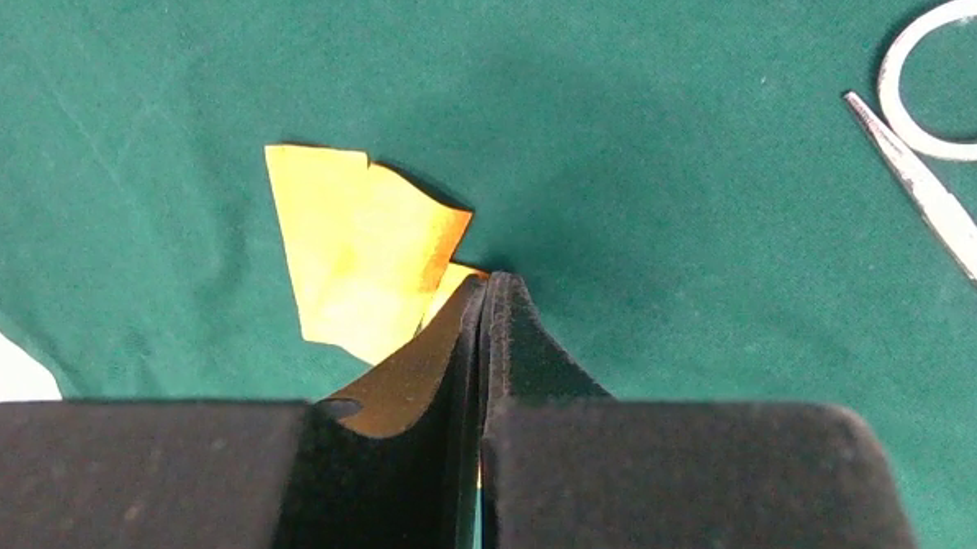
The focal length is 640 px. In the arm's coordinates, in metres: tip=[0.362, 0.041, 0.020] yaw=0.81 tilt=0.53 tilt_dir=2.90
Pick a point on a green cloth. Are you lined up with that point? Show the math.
Green cloth: at (592, 18)
Where the gripper would land: (489, 288)
Gap right in the picture ≈ 0.021 m
Gap up in the picture ≈ 0.062 m
Picture right, in the arm's axes = (cos(yaw), sin(yaw)) = (cos(0.81), sin(0.81)) = (0.689, 0.724)
Picture up, in the arm's axes = (-sin(yaw), cos(yaw)) = (-0.724, 0.689)
Move = gap right · picture right + gap up · picture up = 0.021 · (0.689, 0.724) + 0.062 · (-0.724, 0.689) = (-0.030, 0.058) m
Target = tip + move = (0.362, 0.041) + (-0.030, 0.058) = (0.332, 0.099) m
Length of the move = √((-0.030)² + 0.058²) = 0.065 m
Lined up (within 0.02 m)? 0.065 ≥ 0.02, so no
